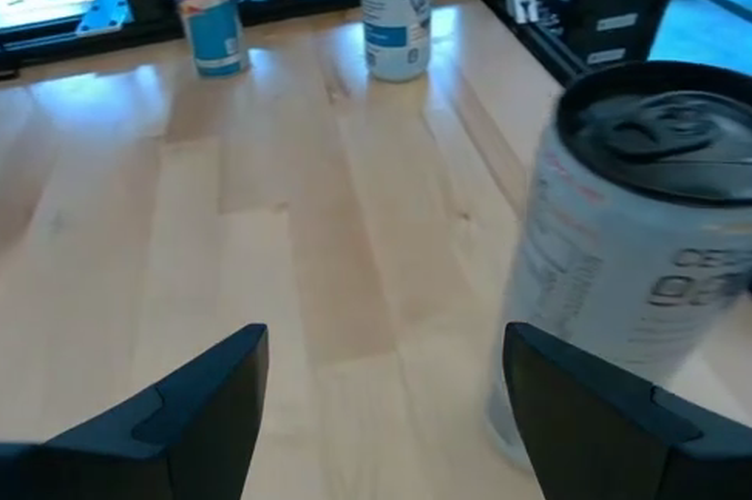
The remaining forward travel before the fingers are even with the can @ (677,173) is 0.8 cm.
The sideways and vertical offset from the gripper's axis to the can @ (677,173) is 6.2 cm to the right and 3.6 cm up.
